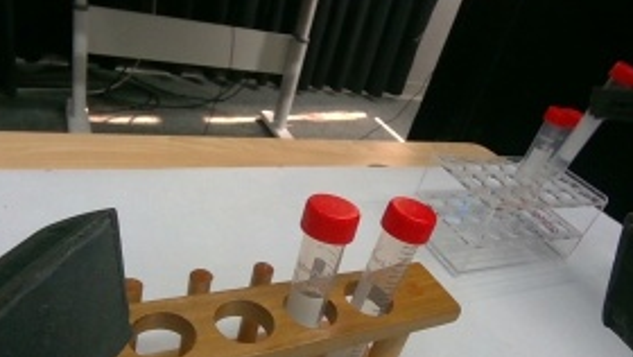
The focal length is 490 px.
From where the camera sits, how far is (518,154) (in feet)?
4.77

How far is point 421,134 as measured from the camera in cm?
170.8

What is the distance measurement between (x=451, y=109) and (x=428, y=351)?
141.0 centimetres

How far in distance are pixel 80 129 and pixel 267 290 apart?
1.60 metres

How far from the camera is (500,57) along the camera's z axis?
1497mm

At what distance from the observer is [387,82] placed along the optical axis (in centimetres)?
279.7

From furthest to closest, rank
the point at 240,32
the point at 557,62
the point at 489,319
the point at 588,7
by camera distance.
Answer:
the point at 240,32, the point at 557,62, the point at 588,7, the point at 489,319

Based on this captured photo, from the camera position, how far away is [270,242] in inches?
14.61

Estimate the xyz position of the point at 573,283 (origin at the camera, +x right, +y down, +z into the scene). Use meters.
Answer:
(0.234, 0.096, 0.440)

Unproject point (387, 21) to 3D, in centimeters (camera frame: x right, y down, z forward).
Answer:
(36.8, -80.7, 258.8)

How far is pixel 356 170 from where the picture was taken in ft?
1.70

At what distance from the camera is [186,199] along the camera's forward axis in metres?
0.39

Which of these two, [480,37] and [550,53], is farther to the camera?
[480,37]

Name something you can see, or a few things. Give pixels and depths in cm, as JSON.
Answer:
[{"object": "held tube", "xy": [582, 136], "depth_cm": 42.3}]

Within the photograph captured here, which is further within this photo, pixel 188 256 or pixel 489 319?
pixel 489 319

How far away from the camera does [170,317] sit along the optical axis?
6.94 inches

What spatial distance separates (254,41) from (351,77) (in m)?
0.96

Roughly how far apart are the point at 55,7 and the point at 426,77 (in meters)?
1.96
